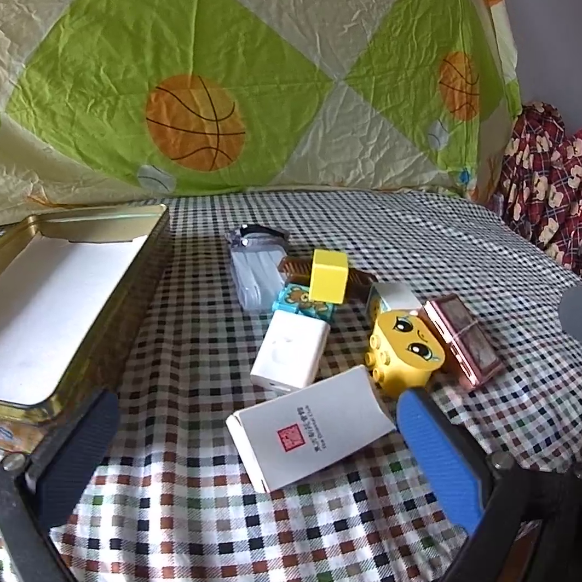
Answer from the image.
If this photo were printed on thin paper and viewed from the back against a light, which side would the yellow face block seen at [405, 353] be on, left or right?

left

If this image were projected onto a see-through screen, is the gold tin seen at [13, 427] on the left or right for viewers on the projector's side?

left

